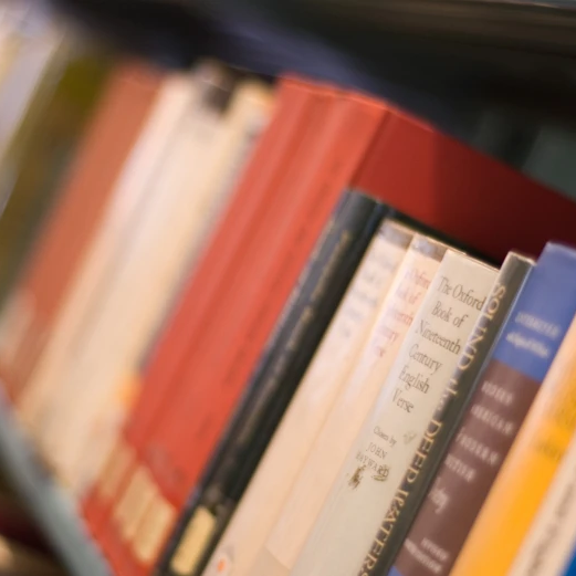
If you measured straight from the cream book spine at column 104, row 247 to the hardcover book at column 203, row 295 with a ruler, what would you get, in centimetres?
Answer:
14.7
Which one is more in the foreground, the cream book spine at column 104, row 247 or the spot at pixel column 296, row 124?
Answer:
spot at pixel column 296, row 124
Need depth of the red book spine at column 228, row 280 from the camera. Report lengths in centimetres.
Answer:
68.8
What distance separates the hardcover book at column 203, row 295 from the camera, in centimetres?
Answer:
70.2
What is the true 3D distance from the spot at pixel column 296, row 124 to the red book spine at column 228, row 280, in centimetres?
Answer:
8.4
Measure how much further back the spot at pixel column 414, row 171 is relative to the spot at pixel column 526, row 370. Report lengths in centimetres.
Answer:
11.0
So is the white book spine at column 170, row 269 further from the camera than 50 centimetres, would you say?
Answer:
yes
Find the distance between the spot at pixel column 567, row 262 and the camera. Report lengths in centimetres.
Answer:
50.6
